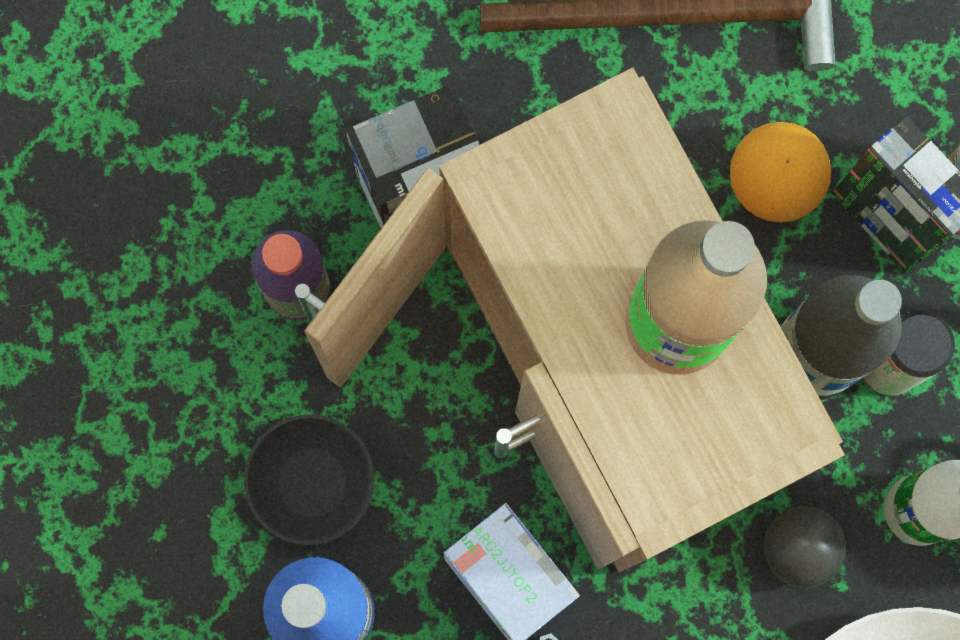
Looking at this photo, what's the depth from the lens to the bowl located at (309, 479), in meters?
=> 1.8 meters or so.
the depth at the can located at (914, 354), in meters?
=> 1.7 meters.
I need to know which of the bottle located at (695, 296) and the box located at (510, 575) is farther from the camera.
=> The box sits farther back.
